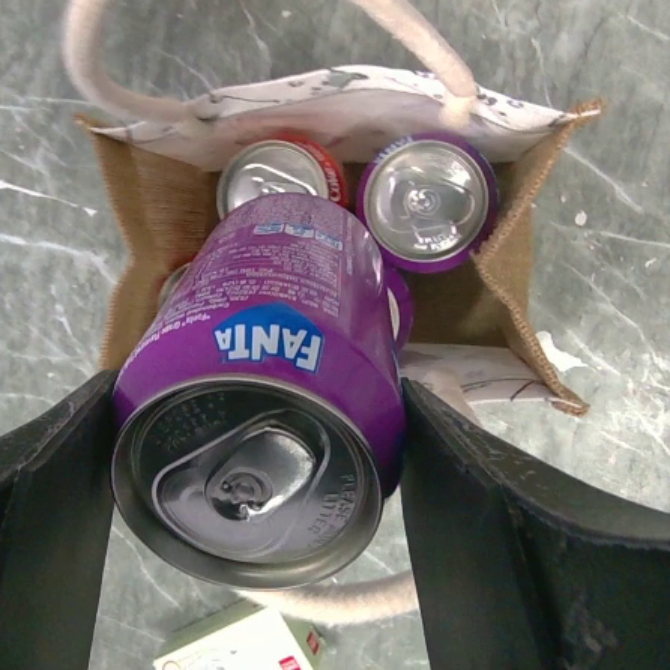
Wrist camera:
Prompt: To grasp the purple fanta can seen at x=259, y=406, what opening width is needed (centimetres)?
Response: 5.8 centimetres, roughly.

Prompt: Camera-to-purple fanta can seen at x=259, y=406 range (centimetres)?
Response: I'd estimate 10.9 centimetres.

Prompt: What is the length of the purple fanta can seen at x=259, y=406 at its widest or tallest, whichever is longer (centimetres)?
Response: I'd say 10.2 centimetres.

